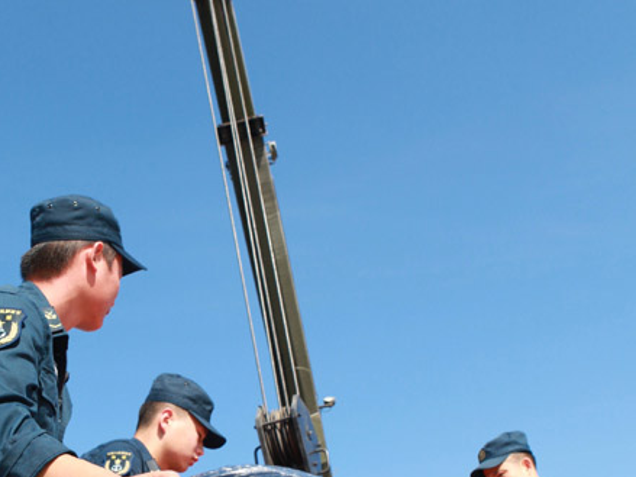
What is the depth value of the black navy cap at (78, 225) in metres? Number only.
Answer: 2.28
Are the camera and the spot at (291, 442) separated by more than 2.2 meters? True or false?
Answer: True
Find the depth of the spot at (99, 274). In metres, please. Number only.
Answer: 2.28
